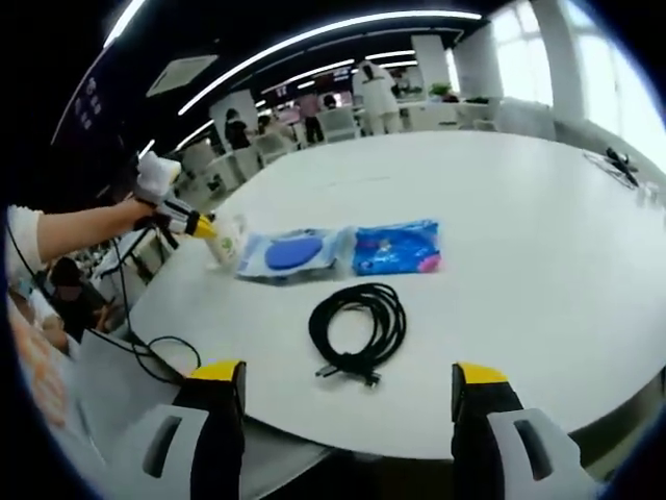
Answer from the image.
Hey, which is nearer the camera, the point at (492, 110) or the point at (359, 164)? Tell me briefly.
The point at (359, 164), it seems.
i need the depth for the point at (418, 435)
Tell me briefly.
Estimated at 14.1 cm.
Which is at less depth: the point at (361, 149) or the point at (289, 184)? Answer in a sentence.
The closer one is the point at (289, 184).
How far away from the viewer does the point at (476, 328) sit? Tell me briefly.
20.3 cm or so.
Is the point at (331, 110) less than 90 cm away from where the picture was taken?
nope
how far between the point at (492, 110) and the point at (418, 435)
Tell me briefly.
Just about 338.9 cm.
